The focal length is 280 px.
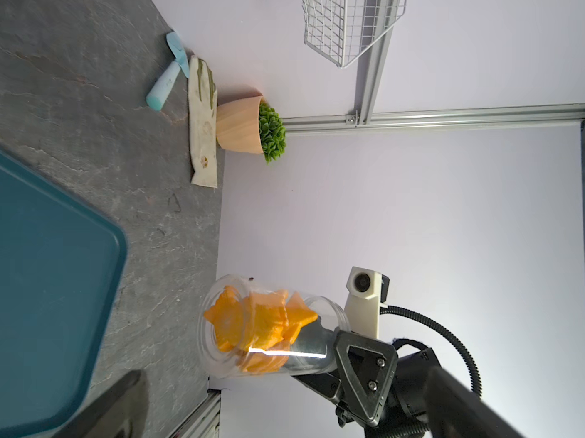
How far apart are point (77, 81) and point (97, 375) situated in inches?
13.22

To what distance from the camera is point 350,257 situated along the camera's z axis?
2.483 ft

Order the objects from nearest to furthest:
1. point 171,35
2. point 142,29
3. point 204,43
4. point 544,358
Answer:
point 142,29 → point 171,35 → point 204,43 → point 544,358

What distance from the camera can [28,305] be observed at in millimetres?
255

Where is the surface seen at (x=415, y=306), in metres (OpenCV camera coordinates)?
(0.311, 0.209, 0.724)

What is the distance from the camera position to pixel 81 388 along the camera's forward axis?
1.015 ft

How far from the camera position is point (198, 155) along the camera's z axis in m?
0.595

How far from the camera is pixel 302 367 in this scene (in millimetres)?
200

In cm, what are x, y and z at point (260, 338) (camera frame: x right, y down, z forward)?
(-1.9, 6.8, 16.7)

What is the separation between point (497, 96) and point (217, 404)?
100.4 centimetres

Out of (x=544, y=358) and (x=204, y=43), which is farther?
(x=544, y=358)

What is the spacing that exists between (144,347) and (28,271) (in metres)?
0.231

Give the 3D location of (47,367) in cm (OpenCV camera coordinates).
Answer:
(-25.3, 14.3, 27.2)

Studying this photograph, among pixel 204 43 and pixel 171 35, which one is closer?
pixel 171 35

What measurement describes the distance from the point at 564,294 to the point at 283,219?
0.702m

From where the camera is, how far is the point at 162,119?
1.575ft

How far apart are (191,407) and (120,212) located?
0.442 meters

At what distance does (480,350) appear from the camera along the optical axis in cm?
69.4

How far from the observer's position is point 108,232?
0.354 m

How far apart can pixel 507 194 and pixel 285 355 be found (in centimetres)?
79.4

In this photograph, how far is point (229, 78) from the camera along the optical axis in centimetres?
64.9

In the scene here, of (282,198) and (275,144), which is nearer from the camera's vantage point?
(275,144)

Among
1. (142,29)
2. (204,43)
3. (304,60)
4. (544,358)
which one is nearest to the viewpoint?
(142,29)
